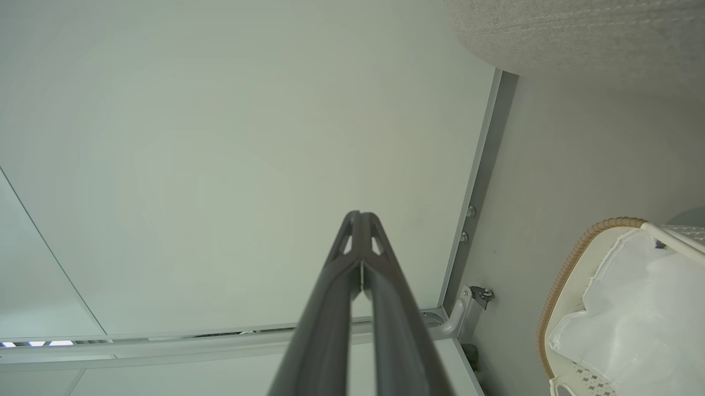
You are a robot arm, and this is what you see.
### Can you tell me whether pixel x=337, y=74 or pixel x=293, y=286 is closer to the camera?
Pixel x=337, y=74.

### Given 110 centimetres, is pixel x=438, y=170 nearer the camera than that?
Yes.

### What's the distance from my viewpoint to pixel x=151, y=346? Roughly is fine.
About 82 centimetres.

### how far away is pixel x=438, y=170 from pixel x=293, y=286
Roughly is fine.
About 58 centimetres.

